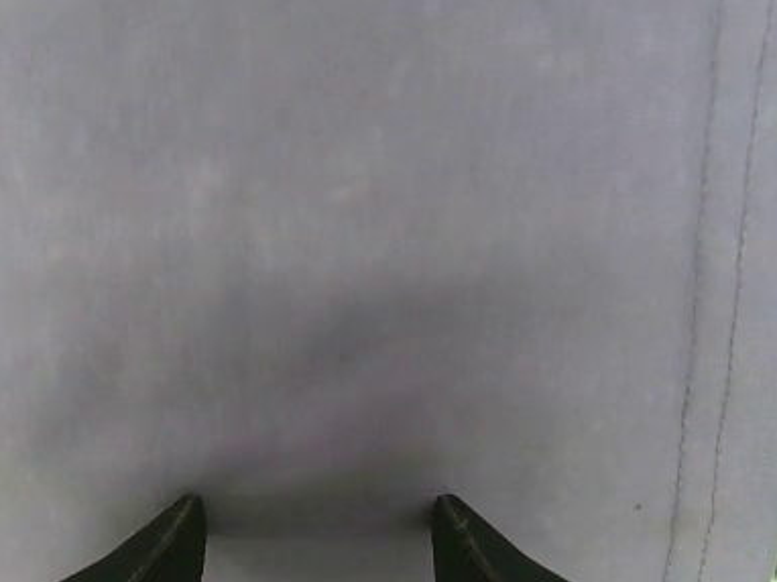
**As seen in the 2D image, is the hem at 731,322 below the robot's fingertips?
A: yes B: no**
B

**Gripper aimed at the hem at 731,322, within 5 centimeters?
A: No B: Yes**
A

